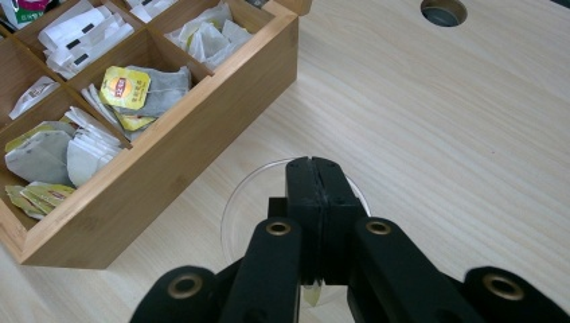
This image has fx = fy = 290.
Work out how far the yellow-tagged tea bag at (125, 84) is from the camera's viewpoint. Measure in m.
0.207 metres
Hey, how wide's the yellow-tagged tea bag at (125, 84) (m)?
0.031 metres
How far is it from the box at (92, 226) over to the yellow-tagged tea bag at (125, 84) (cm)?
10.0 centimetres
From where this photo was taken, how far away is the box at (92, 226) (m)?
0.177 metres
